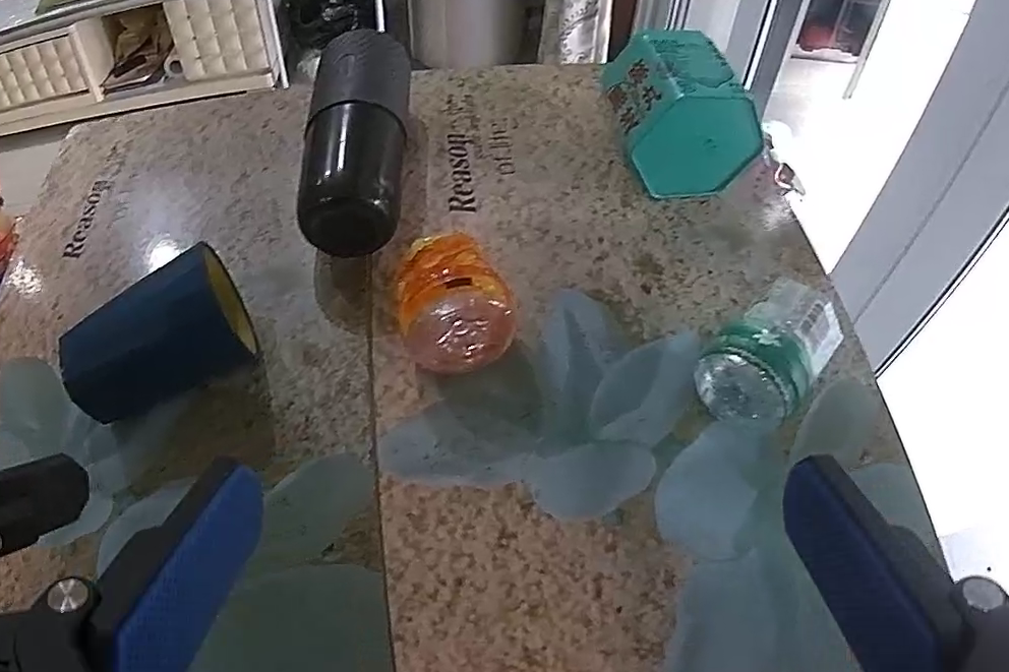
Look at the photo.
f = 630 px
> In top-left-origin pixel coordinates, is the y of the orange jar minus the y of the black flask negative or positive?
positive
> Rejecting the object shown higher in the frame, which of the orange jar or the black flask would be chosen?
the orange jar
